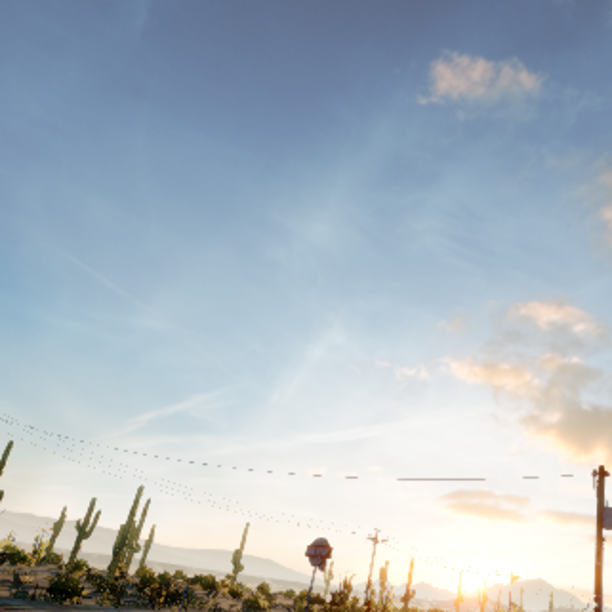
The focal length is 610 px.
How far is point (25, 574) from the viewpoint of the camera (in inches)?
1691

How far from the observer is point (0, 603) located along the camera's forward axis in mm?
30693

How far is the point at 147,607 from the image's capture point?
39.8 m

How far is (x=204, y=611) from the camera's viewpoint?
43.4 meters
